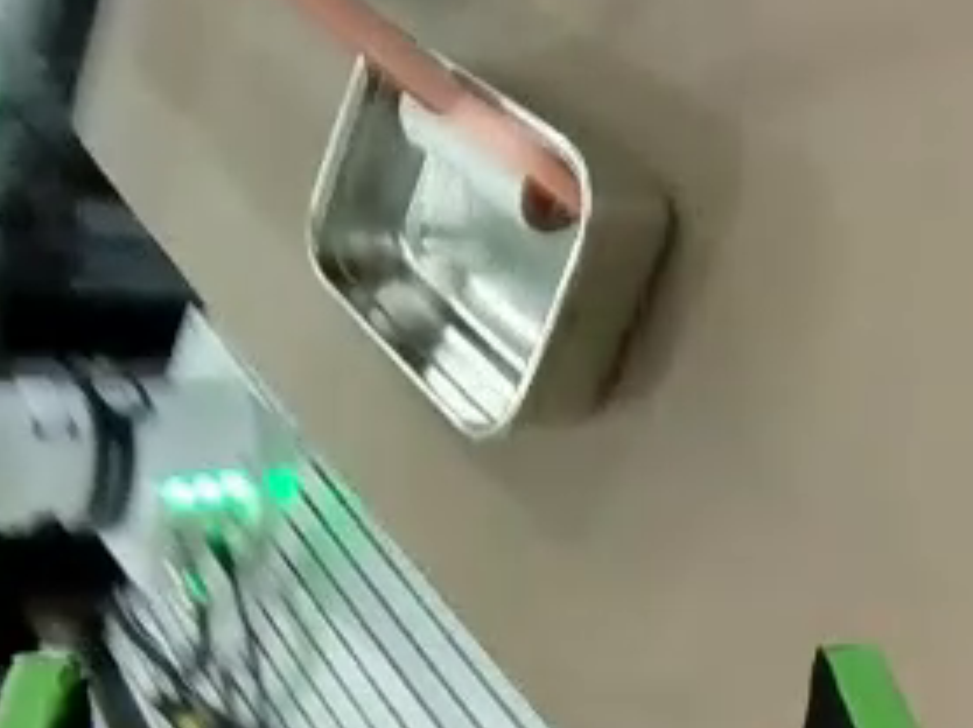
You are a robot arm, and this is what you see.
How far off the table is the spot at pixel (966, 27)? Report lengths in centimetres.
about 0.0 centimeters
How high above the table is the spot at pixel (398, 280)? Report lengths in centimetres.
about 1.8 centimeters
